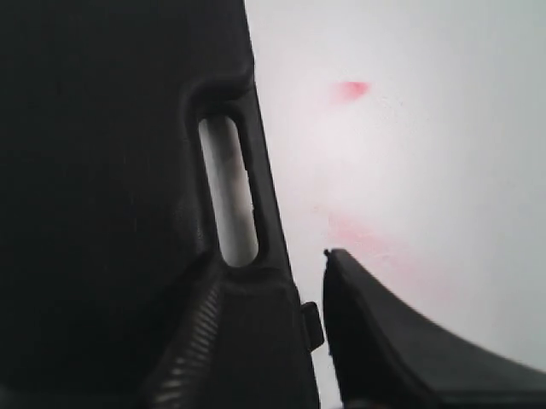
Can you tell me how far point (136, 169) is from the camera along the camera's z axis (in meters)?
0.207

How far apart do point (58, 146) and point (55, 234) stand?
0.136 feet

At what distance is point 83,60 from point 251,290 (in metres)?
0.140

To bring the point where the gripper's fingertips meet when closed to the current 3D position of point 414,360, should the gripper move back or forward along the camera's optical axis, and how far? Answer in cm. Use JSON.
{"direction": "back", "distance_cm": 5.5}

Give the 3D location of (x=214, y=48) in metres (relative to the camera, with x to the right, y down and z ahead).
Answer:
(-0.030, -0.072, 0.220)

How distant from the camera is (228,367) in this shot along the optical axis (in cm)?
20.2

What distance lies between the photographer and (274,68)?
0.932 ft

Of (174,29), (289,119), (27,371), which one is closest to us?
(27,371)

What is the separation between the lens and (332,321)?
11.1cm

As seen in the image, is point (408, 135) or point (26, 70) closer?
point (26, 70)

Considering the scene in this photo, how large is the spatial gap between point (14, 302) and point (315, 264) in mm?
168

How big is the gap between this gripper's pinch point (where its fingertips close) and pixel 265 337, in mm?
99

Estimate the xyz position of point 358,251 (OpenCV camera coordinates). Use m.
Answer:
(0.059, 0.045, 0.284)

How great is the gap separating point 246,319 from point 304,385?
0.042 metres

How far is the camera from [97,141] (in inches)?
8.06

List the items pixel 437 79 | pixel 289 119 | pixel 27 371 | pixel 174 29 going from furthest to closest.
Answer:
pixel 437 79, pixel 289 119, pixel 174 29, pixel 27 371

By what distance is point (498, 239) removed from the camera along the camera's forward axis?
30.4 centimetres

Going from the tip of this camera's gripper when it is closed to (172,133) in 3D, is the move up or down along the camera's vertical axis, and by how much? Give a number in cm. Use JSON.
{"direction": "up", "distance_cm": 5.8}

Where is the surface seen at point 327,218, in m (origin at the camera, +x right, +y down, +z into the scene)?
(0.037, 0.022, 0.282)

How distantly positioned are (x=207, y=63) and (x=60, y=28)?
0.072 meters

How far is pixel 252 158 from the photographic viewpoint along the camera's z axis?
233mm

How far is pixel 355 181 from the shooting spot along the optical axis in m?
0.288

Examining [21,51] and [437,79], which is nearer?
[21,51]

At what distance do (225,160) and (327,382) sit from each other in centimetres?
15.7

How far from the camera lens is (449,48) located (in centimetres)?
31.1

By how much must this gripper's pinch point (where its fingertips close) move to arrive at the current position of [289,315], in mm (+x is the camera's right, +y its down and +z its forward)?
(7, 33, 92)

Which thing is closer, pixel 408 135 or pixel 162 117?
pixel 162 117
